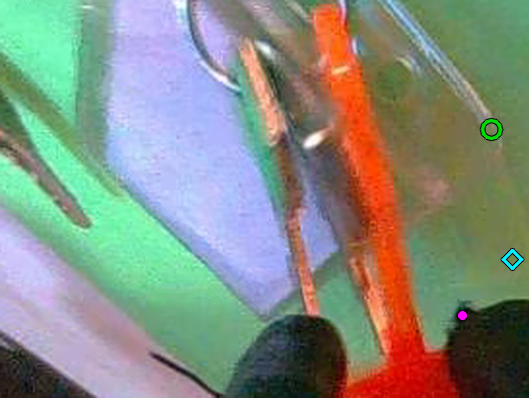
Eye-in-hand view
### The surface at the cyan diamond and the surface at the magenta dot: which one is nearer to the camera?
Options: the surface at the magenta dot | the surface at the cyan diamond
the surface at the magenta dot

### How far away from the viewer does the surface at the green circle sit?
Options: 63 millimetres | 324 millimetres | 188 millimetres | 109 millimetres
109 millimetres

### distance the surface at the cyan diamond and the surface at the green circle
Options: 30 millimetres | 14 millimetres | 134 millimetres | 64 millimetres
30 millimetres

